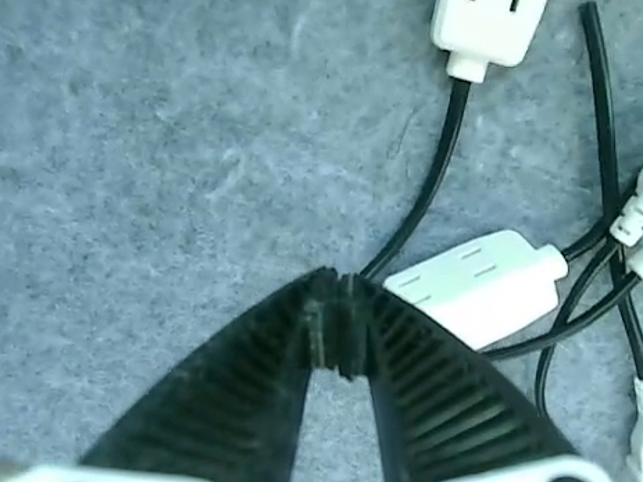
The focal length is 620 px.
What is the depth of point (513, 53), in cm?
19.6
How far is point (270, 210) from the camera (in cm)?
20.7
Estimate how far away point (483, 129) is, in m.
0.206
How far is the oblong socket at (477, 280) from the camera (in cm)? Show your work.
Real size ≈ 3.4 cm
Endpoints: (461, 245), (503, 337)
Size in the image = sqrt((503 - 461)^2 + (337 - 245)^2) = 101 px
Distance from the camera = focal length * real size / size in the image = 620 * 3.4 / 101 = 20.9 cm
